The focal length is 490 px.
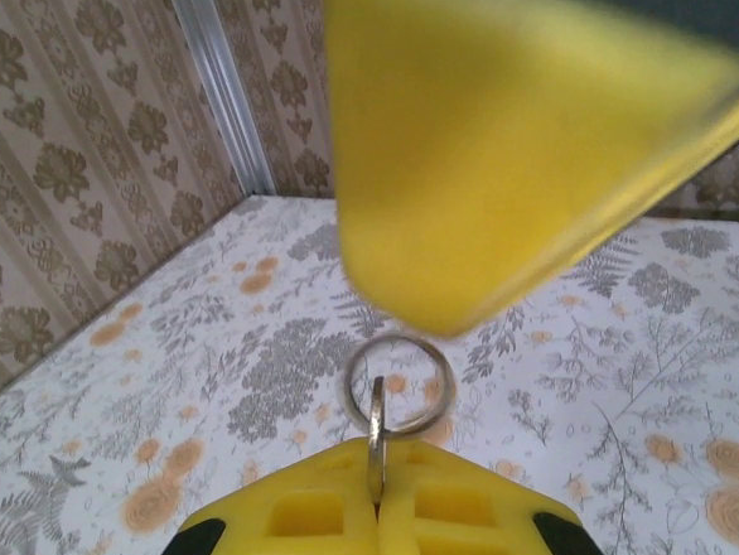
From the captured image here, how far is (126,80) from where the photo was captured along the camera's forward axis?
0.649 m

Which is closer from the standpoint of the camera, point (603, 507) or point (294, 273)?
point (603, 507)

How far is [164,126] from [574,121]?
2.534 feet

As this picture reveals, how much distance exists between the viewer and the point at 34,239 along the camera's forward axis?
571 mm

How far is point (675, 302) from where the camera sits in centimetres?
44.2

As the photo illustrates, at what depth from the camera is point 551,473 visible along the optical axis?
0.333 m

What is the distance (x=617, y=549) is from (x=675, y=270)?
0.963 feet

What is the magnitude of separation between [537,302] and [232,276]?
0.370 m

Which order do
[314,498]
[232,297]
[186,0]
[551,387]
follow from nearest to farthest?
[314,498]
[551,387]
[232,297]
[186,0]

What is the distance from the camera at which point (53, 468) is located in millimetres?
421

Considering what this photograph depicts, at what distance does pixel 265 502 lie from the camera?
68 millimetres

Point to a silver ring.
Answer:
(399, 342)

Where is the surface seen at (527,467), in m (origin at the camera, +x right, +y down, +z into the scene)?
(0.111, 0.133, 0.341)

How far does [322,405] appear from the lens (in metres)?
0.423

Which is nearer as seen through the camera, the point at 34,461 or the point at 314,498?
the point at 314,498

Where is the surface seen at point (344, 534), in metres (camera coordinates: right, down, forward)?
(-0.003, 0.032, 0.061)

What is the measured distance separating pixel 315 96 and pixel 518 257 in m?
0.738

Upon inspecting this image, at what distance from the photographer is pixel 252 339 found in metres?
0.514

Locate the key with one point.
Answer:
(376, 414)
